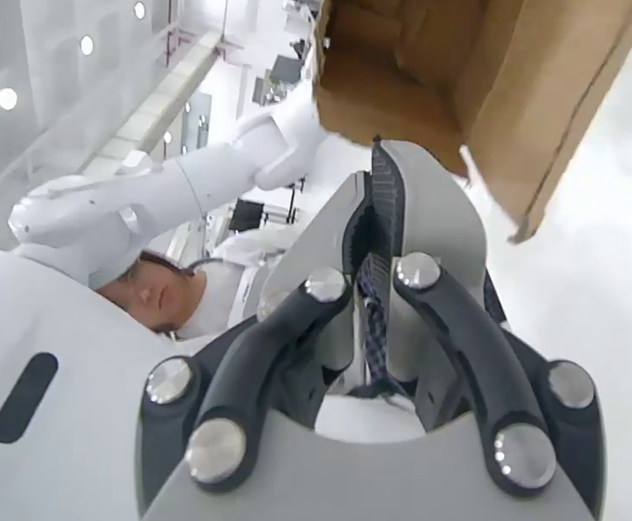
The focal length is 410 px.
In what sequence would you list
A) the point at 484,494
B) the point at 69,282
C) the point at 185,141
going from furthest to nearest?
the point at 185,141, the point at 69,282, the point at 484,494

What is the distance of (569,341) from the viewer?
0.375 metres

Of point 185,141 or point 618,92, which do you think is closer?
point 618,92

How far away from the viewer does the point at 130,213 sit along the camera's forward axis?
0.556 m

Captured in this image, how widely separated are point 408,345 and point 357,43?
0.195 metres

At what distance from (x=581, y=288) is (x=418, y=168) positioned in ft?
1.118

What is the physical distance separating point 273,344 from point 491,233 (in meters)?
0.491

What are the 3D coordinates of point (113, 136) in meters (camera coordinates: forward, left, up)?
(5.428, 2.627, 1.601)

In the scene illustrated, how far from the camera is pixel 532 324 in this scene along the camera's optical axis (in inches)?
17.13

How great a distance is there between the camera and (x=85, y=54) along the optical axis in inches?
188.78

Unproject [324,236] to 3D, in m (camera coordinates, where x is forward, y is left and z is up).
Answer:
(0.101, -0.001, 0.006)

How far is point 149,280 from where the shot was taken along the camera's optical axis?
888 mm

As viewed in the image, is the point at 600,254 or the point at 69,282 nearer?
the point at 600,254

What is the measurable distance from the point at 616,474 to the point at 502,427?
35.7 cm

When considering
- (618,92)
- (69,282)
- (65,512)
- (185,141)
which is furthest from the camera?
(185,141)

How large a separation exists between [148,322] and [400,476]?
2.970ft

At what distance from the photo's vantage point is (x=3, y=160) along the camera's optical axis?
14.494 ft

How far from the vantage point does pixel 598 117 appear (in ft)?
1.082

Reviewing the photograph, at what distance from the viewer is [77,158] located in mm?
5175

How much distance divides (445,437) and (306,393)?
0.033 meters

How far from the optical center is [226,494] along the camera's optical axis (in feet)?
0.209

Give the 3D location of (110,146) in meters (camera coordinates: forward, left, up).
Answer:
(5.331, 2.604, 1.438)

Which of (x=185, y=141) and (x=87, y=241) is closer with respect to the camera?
(x=87, y=241)
